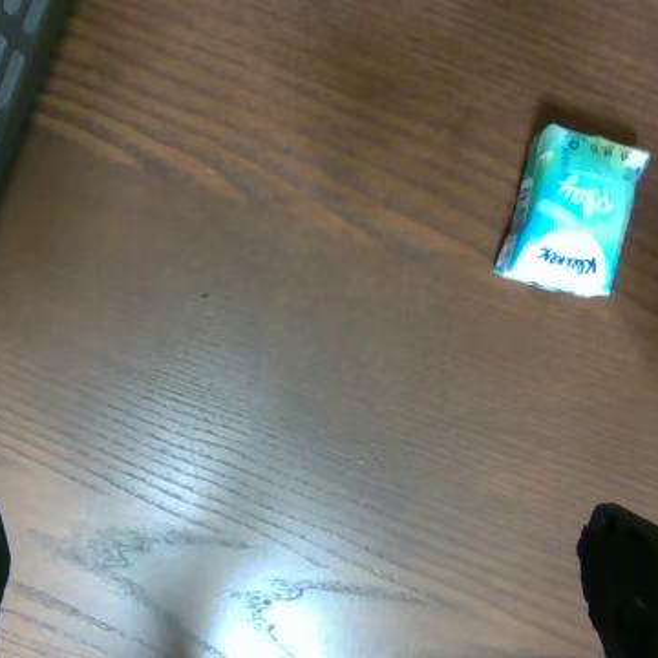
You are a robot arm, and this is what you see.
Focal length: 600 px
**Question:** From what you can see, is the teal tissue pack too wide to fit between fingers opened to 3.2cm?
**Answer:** yep

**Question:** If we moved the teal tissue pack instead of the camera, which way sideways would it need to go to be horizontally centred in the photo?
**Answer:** left

